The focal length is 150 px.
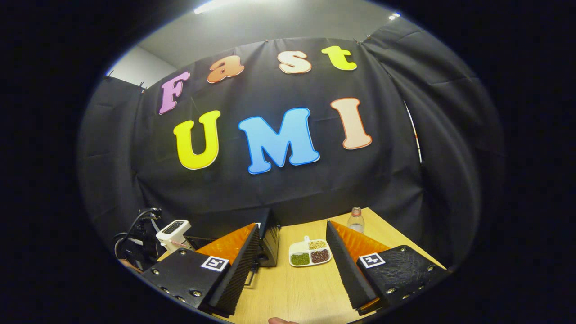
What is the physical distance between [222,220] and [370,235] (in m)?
0.615

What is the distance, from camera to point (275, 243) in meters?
0.468

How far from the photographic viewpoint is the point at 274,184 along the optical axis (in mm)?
627

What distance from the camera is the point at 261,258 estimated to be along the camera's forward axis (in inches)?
14.81

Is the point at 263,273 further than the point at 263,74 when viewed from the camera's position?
No

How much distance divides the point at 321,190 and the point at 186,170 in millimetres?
674

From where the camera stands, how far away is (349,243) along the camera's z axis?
9.3 cm

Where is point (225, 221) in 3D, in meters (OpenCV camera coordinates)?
(-0.252, 0.254, 0.494)

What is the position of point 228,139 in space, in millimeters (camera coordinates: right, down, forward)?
(-266, -131, 587)

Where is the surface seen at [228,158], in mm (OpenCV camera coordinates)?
(-266, -34, 601)

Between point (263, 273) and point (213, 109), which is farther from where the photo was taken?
point (213, 109)

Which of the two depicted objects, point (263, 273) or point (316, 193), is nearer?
point (263, 273)

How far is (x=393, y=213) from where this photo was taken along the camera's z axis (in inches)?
24.12

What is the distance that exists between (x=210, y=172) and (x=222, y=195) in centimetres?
14.1

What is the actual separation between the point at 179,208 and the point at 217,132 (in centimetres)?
53.5

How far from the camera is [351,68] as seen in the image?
1.780 feet

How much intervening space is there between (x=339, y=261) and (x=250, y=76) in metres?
0.762

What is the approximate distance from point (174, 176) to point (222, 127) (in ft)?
1.351

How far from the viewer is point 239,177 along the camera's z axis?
61.6cm

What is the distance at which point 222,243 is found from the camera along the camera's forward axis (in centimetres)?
9.6

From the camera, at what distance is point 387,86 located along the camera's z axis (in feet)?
1.708
